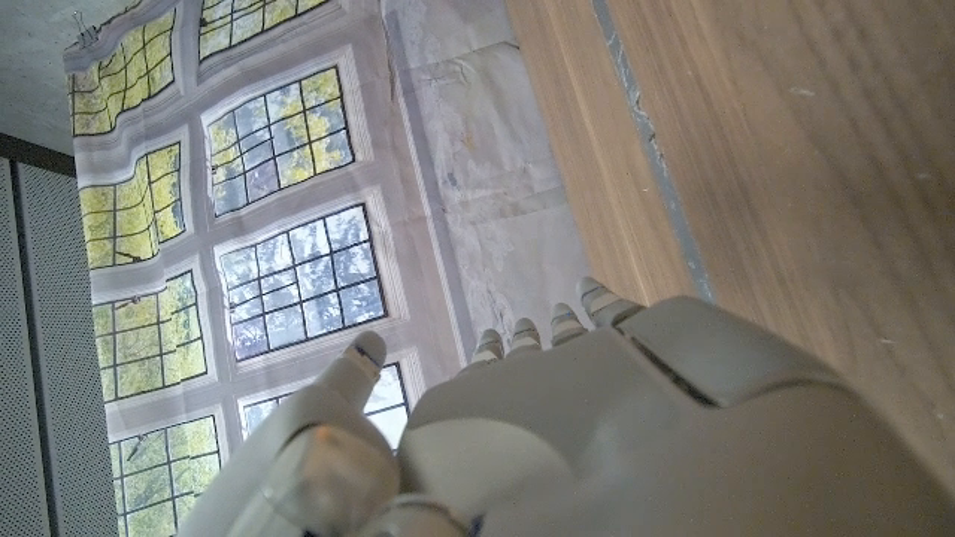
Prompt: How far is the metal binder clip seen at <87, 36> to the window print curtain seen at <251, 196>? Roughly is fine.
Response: roughly 25 in

